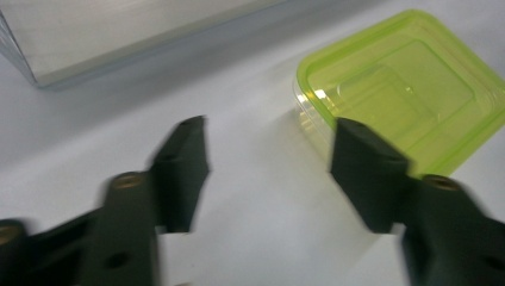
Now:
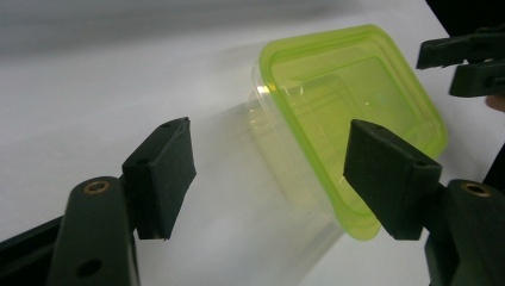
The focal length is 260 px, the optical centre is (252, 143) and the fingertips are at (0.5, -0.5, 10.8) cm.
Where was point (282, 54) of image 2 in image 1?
[317, 63]
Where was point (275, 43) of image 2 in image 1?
[309, 56]
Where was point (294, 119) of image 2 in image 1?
[332, 118]
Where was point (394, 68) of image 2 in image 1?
[442, 45]
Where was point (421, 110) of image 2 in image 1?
[480, 80]
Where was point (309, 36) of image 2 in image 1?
[341, 41]
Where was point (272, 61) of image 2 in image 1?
[307, 72]
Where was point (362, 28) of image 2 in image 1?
[400, 15]
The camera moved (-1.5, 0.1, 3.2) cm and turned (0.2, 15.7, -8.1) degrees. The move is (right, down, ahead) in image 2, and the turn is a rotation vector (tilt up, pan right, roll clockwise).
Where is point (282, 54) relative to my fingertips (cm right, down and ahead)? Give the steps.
In image 1: (317, 63)
Lens distortion: small
With the camera's turn undone = (317, 63) rotated by (-0.2, -15.7, 8.1) degrees = (255, 71)
Disparity in x = 255 - 282 = -27 px
Pixels from centre = 255 - 252 = 3 px
Depth = (focal length * move right - pixels from centre * move ahead) / disparity = (260 * (-1.5) - 3 * 3.2) / (-27) = (-390 - 9.6) / (-27) = -399.6 / (-27) = 14.8 cm
Right of the camera = (x - centre x) * depth / focal length = (282 - 252) * 14.8 / 260 = 1.7 cm
Down from the camera = (y - centre y) * depth / focal length = (54 - 143) * 14.8 / 260 = -5.1 cm
From the fingertips = (right, down, depth) - fingertips = (1.7, -5.1, 14.8) - (0.5, -0.5, 10.8) = (1.2, -4.6, 4.0) cm
Between the fingers? no
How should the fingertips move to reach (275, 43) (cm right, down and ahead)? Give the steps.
In image 1: (309, 56)
Lens distortion: small
With the camera's turn undone = (309, 56) rotated by (-0.2, -15.7, 8.1) degrees = (248, 63)
Disparity in x = 248 - 275 = -27 px
Pixels from centre = 248 - 252 = -4 px
Depth = (focal length * move right - pixels from centre * move ahead) / disparity = (260 * (-1.5) - (-4) * 3.2) / (-27) = (-390 - (-12.8)) / (-27) = -377.2 / (-27) = 14.0 cm
Right of the camera = (x - centre x) * depth / focal length = (275 - 252) * 14.0 / 260 = 1.2 cm
Down from the camera = (y - centre y) * depth / focal length = (43 - 143) * 14.0 / 260 = -5.4 cm
From the fingertips = (right, down, depth) - fingertips = (1.2, -5.4, 14.0) - (0.5, -0.5, 10.8) = (0.7, -4.9, 3.2) cm
Between the fingers? no
